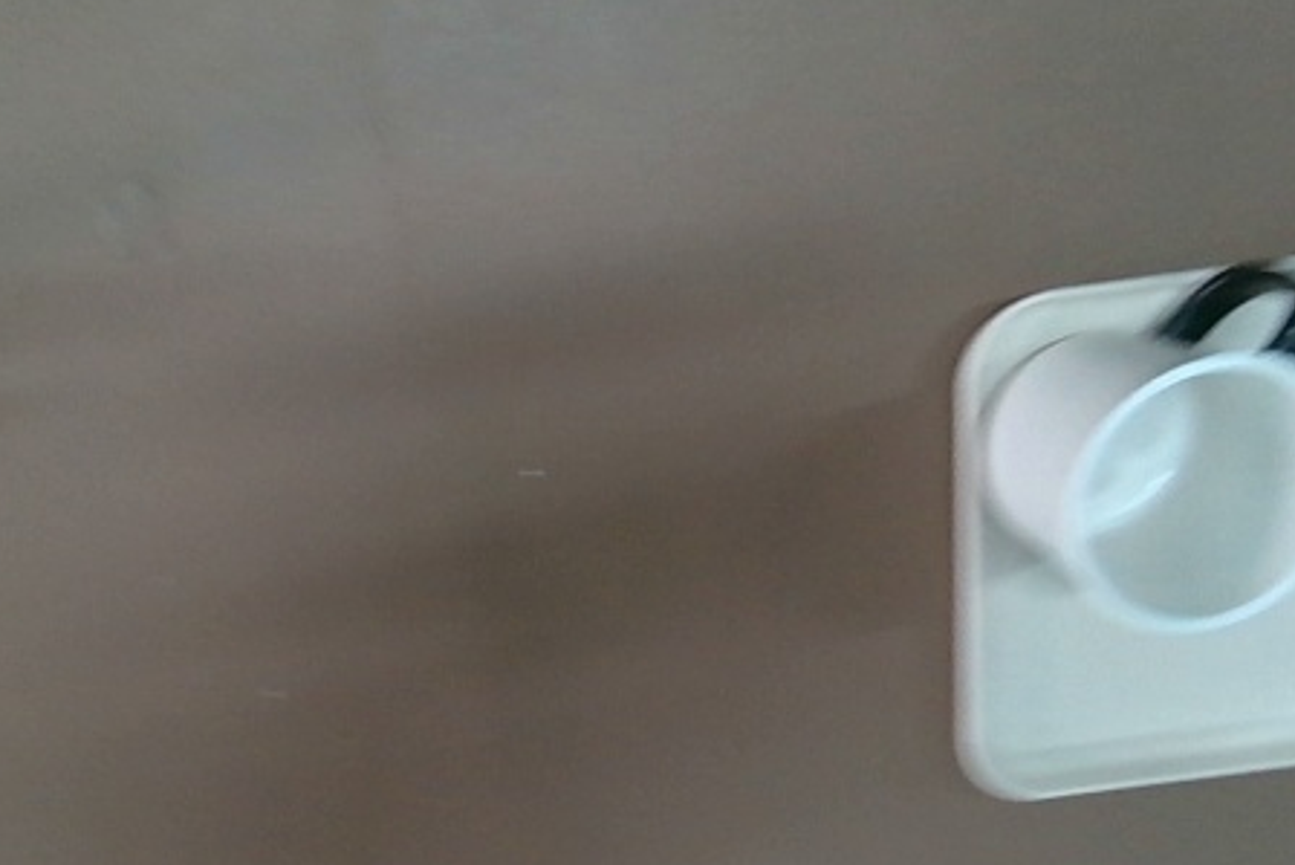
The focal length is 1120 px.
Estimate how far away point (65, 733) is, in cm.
47.6
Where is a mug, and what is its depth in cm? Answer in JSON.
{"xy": [1180, 475], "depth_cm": 45.4}
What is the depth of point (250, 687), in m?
0.47
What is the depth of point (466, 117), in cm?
40.4
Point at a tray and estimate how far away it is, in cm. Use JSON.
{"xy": [1076, 701], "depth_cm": 48.1}
